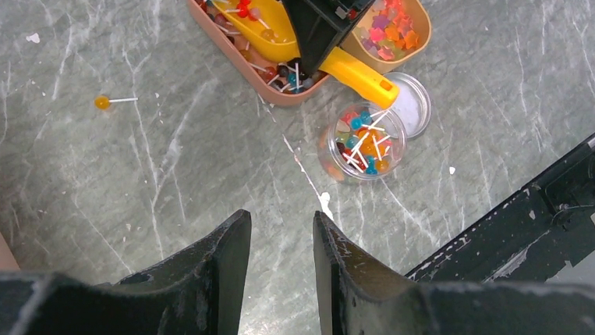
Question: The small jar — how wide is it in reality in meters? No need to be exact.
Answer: 0.11

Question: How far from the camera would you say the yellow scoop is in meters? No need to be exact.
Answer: 0.33

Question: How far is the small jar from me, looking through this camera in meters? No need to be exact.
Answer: 0.37

